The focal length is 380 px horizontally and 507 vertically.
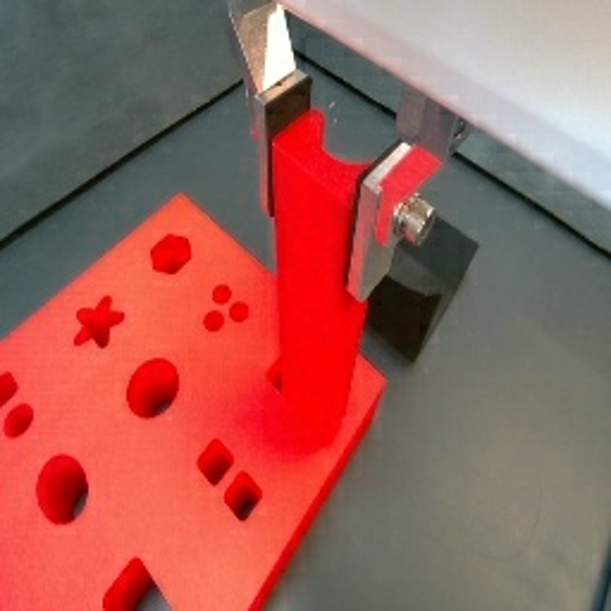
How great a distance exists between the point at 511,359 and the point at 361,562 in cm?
19.2

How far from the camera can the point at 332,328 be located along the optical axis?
0.158 m

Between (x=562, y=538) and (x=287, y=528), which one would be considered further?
(x=562, y=538)

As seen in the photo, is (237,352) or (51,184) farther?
(51,184)

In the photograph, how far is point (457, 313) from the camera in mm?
353

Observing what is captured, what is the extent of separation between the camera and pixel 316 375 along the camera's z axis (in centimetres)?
19.1

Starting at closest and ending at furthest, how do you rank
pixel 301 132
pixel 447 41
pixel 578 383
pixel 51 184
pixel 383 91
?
1. pixel 447 41
2. pixel 301 132
3. pixel 578 383
4. pixel 51 184
5. pixel 383 91

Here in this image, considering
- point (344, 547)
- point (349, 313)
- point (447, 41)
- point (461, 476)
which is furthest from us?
point (461, 476)

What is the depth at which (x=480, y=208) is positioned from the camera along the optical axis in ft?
1.380

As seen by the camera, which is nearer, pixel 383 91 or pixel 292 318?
pixel 292 318

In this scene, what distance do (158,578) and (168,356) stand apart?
0.354ft

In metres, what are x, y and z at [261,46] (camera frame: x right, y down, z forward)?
(-0.012, -0.061, 0.115)

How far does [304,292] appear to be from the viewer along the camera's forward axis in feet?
0.501

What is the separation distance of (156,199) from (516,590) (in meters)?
0.417

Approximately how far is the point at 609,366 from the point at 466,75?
368mm

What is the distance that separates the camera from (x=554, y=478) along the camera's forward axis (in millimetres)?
284

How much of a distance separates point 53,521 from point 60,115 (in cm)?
32.6

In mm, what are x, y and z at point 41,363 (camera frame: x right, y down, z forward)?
(-182, 30, 263)

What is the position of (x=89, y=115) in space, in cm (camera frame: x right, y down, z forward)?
(-23.3, -16.1, 41.3)

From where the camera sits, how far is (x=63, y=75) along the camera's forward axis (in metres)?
0.397

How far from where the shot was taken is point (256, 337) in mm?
277

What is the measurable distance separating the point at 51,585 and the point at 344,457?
178 millimetres

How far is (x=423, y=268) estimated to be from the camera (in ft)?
1.217
